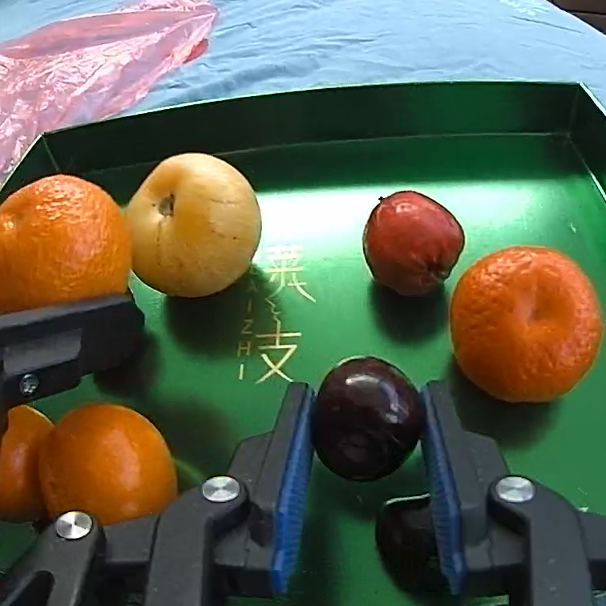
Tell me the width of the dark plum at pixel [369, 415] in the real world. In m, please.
0.025 metres

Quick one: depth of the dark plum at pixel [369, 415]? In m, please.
0.103 metres

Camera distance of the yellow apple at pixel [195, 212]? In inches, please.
6.0 inches

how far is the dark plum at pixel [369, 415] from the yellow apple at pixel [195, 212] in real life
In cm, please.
9.0 centimetres

